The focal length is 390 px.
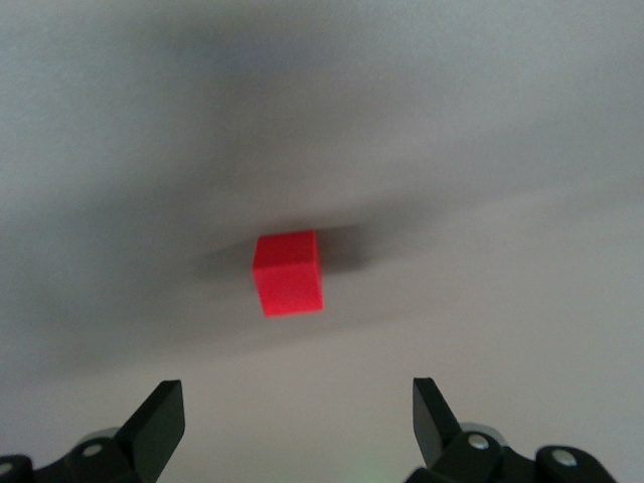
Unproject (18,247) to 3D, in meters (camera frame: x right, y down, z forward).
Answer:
(-0.187, 0.002, 0.236)

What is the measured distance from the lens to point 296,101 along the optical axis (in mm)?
196

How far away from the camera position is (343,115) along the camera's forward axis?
200 mm

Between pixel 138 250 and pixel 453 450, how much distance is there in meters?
0.21

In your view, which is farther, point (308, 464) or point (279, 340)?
point (308, 464)

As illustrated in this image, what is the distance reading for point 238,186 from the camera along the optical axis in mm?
219

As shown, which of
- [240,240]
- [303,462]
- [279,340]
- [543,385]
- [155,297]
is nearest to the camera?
[240,240]

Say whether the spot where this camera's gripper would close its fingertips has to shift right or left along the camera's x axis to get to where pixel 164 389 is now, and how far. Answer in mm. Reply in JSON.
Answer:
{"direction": "left", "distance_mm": 46}

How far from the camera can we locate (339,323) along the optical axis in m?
0.28

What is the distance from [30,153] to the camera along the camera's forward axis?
0.20 metres

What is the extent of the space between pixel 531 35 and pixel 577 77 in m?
0.03

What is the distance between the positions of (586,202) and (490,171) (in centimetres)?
6.6

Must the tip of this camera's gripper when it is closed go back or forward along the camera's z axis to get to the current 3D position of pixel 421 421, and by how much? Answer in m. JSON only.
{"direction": "back", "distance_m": 0.028}

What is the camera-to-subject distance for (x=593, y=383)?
1.055ft

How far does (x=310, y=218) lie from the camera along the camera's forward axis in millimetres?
232

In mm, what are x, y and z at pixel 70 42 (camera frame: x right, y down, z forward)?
(-117, -93, 179)

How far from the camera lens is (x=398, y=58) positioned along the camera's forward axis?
0.612 ft

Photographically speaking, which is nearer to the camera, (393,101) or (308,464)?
(393,101)

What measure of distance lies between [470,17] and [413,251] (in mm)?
129

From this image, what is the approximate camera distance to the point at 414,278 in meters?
0.26

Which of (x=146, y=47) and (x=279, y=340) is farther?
(x=279, y=340)

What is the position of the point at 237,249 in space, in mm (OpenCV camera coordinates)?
(-54, 4, 242)

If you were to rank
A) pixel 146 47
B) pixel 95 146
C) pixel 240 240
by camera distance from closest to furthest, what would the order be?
pixel 146 47
pixel 95 146
pixel 240 240

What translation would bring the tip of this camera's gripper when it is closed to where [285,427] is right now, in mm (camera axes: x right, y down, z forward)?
(-24, 102, 177)

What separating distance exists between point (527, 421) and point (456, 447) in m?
0.30

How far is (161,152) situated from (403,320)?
7.48 inches

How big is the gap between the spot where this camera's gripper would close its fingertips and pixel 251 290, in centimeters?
10.6
